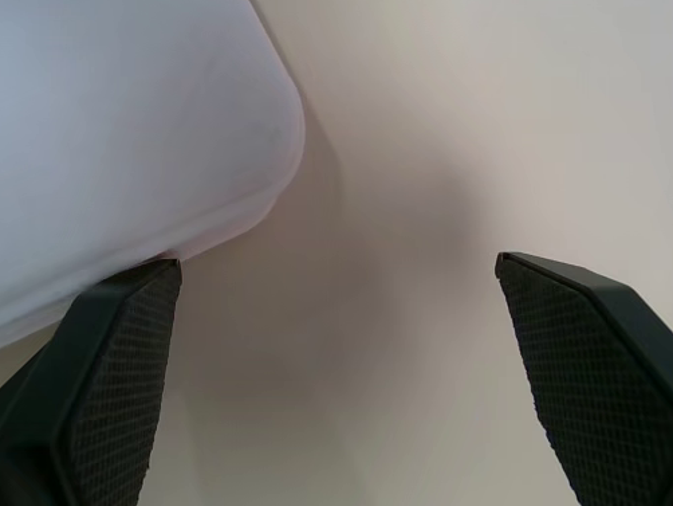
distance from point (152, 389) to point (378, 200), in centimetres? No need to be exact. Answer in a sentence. It comes to 6 cm.
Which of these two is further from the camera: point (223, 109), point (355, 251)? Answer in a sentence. The more distant is point (355, 251).
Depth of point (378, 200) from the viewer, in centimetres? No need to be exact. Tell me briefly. About 12 cm.
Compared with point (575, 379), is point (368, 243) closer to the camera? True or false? false
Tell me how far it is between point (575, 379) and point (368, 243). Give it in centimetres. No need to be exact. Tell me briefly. Roughly 5 cm in a straight line.
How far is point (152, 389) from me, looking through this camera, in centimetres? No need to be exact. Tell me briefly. 8 cm from the camera.
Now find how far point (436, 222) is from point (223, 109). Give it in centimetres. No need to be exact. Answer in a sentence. I get 6 cm.
